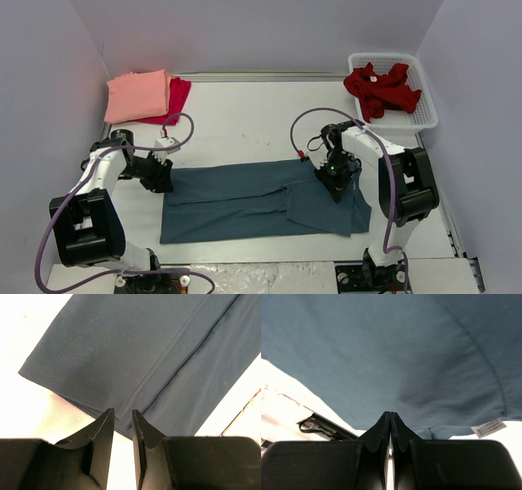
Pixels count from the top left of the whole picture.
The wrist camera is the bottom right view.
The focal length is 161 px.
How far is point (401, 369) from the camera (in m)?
0.134
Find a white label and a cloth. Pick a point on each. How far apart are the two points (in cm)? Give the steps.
White label: pixel (488, 428), depth ~ 15.6 cm
Cloth: pixel (383, 347), depth ~ 12.3 cm
Difference across the image ~ 12.3 cm
Depth difference = 15.6 - 12.3 = 3.3 cm
Distance = sqrt(difference across the image**2 + depth difference**2) = sqrt(12.3**2 + 3.3**2) = 12.7 cm
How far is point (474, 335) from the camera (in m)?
0.098
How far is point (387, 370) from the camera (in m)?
0.140
